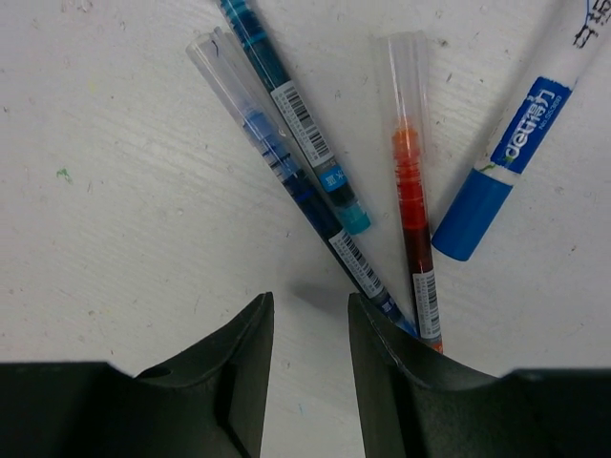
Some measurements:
<question>my fingertips and the pen seen at x=579, y=28, less than 30 cm apart? Yes or no?</question>
<answer>yes</answer>
<question>Lateral offset, tool tip to the blue cap seen at x=482, y=195?</question>
<answer>6.1 cm to the right</answer>
<question>What's the remaining forward stroke to the blue cap seen at x=482, y=195?</question>
<answer>1.3 cm</answer>
